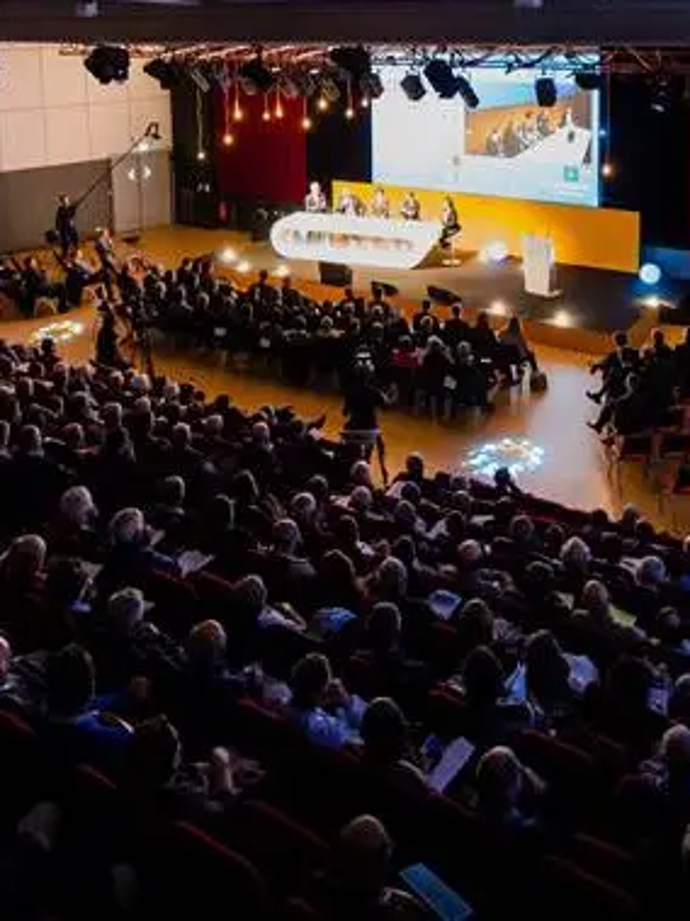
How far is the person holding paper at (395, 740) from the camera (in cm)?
500.4
